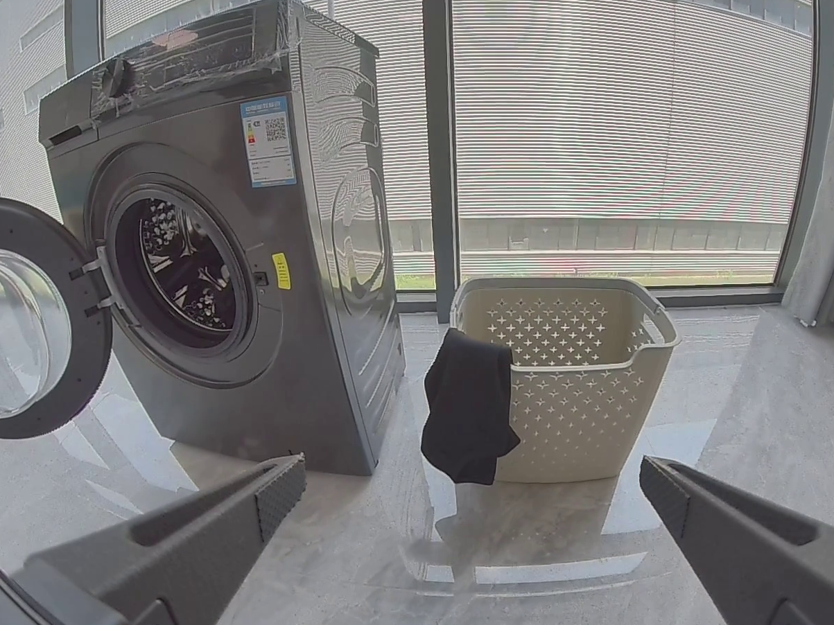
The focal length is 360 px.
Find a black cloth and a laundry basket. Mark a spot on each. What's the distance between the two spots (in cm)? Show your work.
Black cloth: at (469, 381), depth ≈ 52.4 cm
Laundry basket: at (594, 344), depth ≈ 78.6 cm
Offset in the image plane ≈ 28.9 cm
Depth offset = 78.6 - 52.4 = 26.2 cm
Total distance = sqrt(offset in the image plane^2 + depth offset^2) = sqrt(28.9^2 + 26.2^2) = 39.0 cm
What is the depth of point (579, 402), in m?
0.556
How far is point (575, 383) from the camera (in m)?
0.539
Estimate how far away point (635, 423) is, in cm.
58.2
